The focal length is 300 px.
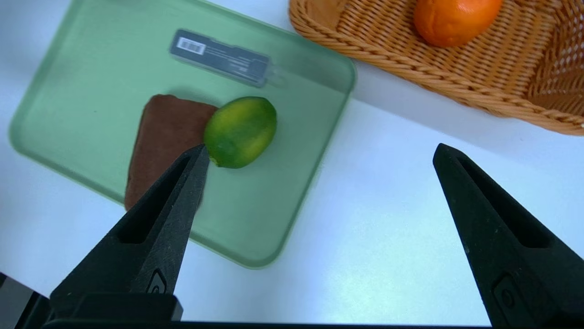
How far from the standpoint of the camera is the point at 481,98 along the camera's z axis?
0.831 ft

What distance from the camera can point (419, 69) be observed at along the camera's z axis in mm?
258

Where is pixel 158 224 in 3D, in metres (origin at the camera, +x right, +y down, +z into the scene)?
(-0.036, 0.015, 0.077)

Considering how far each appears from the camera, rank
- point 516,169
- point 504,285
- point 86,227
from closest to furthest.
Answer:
point 504,285 → point 516,169 → point 86,227

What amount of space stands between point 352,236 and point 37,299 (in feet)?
1.581

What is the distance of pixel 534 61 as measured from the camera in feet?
1.077

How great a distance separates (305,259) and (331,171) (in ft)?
0.340

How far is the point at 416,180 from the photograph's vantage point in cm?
33.4

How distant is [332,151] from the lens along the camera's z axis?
34.6 cm

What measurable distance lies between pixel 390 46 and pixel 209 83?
0.723 ft

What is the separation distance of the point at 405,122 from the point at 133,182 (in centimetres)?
30.2

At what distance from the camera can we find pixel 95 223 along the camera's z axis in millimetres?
360

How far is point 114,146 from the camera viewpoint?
1.205 feet

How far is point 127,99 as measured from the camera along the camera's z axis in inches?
14.68

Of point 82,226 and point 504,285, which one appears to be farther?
point 82,226

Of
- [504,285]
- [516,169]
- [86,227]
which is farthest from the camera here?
[86,227]

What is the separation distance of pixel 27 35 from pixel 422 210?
1.827 ft

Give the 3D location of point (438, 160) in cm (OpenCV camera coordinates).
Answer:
(5.6, -0.2, 11.5)

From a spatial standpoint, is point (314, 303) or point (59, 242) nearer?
point (314, 303)

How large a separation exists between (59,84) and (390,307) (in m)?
0.491

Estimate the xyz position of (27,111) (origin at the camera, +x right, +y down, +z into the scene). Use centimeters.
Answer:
(-34.8, -7.2, 38.2)

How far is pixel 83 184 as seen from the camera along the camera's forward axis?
0.360 m

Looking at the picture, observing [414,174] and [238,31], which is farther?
[238,31]
